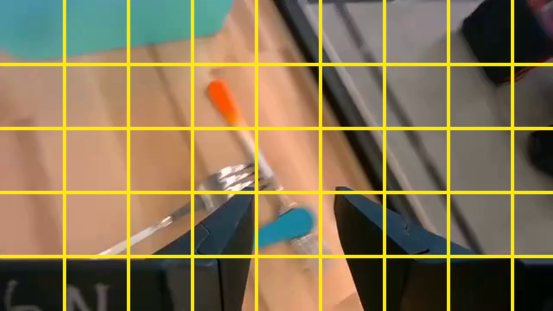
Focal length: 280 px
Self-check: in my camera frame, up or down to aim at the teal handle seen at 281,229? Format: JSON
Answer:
{"result": "down"}
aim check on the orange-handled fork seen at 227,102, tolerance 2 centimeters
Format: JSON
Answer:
{"result": false}
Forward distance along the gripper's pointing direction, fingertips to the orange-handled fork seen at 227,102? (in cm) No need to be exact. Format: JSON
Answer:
{"result_cm": 14}
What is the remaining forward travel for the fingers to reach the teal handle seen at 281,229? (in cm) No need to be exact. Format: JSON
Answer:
{"result_cm": 8}
